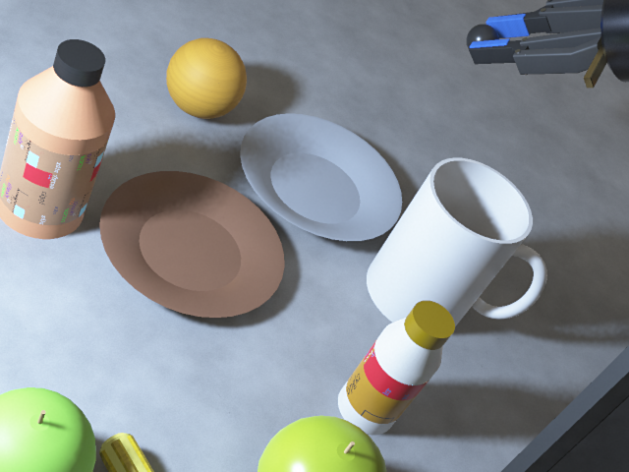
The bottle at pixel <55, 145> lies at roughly 63 cm from the camera.
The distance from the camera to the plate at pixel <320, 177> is 85 cm.
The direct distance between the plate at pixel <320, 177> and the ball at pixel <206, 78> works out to 13 cm.
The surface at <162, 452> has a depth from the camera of 62 cm.
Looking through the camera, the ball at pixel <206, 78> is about 80 cm away.
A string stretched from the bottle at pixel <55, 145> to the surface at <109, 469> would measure 21 cm.
